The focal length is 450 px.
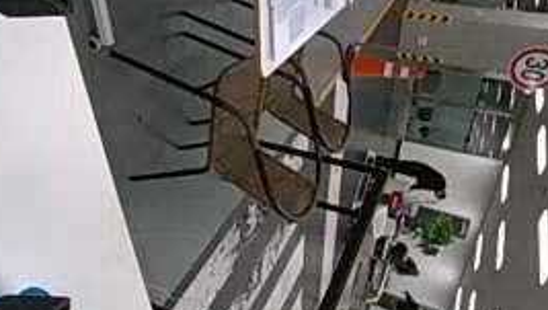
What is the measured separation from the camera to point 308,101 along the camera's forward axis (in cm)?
185.6

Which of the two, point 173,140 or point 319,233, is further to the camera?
point 319,233

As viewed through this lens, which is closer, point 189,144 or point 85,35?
point 85,35

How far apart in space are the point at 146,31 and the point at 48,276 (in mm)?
1395

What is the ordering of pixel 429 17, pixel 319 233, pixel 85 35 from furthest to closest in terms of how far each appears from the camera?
pixel 429 17
pixel 319 233
pixel 85 35

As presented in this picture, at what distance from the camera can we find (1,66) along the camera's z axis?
41.1cm

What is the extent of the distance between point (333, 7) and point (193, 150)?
1.105 m

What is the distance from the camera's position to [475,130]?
1035.3 centimetres

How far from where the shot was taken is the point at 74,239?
0.559 meters

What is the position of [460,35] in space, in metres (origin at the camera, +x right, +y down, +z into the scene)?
(3.068, -1.971, 7.571)

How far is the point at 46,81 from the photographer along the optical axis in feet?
1.522

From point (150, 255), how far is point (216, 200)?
2.148 feet

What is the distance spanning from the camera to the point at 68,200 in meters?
0.533

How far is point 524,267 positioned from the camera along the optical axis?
6805 millimetres

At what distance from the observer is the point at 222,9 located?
7.407 ft

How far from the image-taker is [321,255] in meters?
6.181

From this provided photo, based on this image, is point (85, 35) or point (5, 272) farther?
point (85, 35)

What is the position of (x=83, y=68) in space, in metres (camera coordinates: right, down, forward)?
(-0.656, -0.297, 1.479)

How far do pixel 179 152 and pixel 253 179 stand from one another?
61.8cm

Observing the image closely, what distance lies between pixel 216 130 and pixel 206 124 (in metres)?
0.806

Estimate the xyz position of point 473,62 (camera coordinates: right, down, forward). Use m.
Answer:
(3.303, -1.544, 7.659)

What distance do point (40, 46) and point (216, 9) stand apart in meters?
1.858

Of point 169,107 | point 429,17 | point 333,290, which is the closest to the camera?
point 333,290
